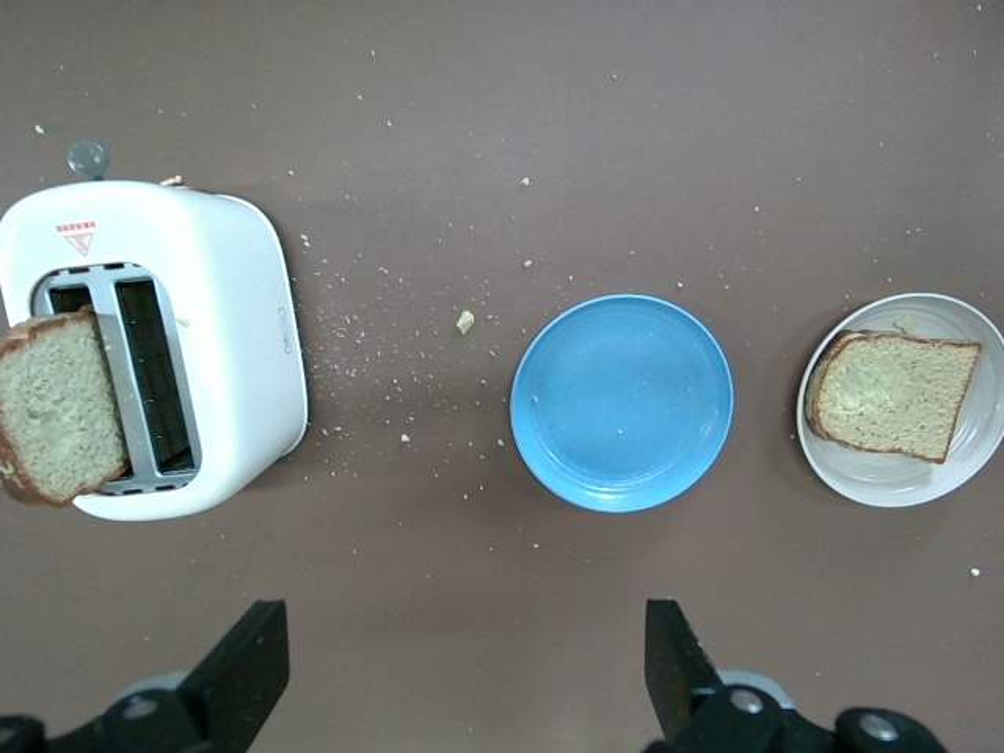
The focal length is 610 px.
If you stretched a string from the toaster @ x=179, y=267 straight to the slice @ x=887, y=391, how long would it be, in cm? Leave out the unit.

57.5

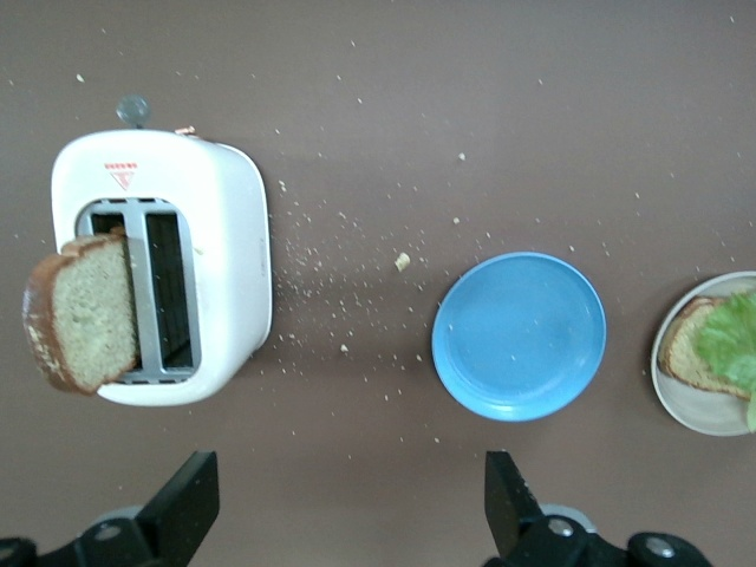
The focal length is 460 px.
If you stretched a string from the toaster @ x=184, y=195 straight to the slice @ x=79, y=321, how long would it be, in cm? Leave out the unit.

11.4

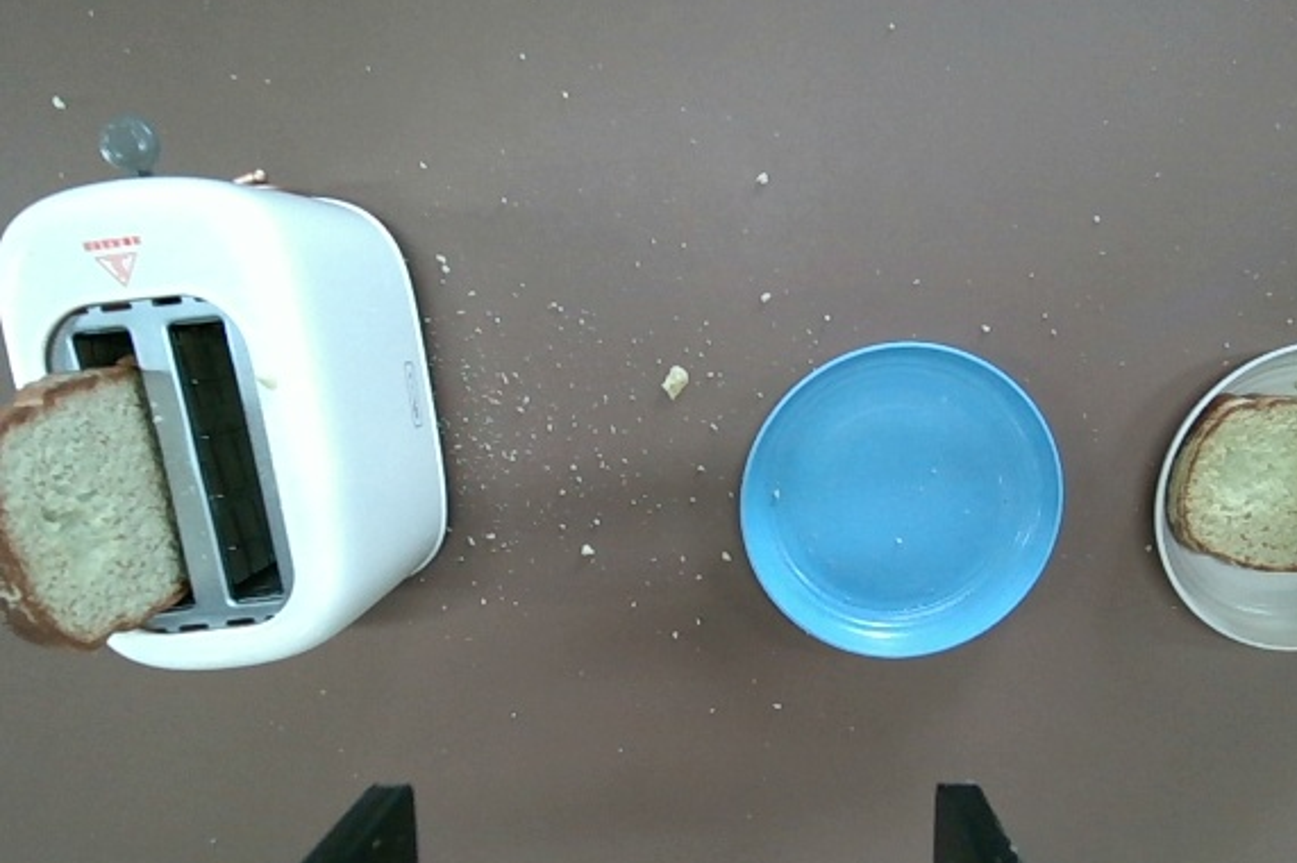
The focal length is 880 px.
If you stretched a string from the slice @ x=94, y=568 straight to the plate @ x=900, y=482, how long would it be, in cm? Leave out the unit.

41.5

